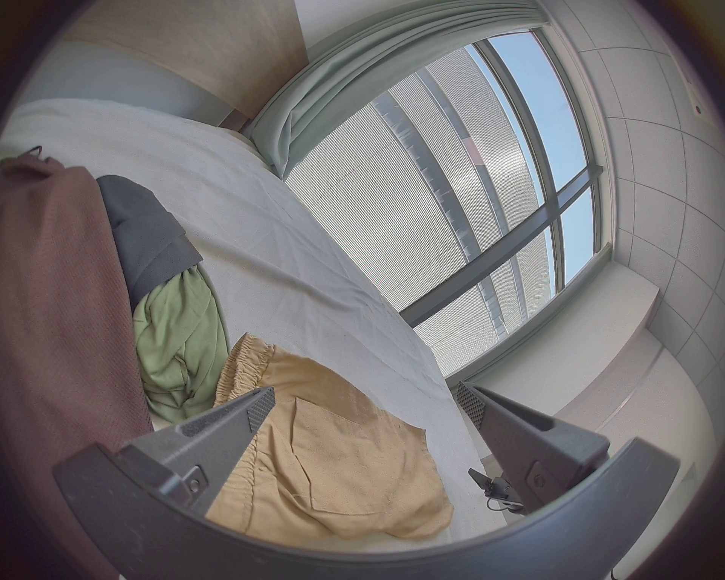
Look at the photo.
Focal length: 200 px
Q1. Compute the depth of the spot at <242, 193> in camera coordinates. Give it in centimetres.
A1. It's 41.7 cm away.

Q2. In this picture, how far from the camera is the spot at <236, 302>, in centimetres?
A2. The depth is 23.6 cm.

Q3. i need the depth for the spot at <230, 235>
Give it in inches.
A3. Depth: 11.5 in.

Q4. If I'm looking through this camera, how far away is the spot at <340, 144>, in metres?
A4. It's 0.884 m away.

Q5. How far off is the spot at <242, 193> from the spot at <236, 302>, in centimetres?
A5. It's about 34.4 cm.

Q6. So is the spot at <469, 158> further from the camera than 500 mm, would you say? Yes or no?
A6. Yes

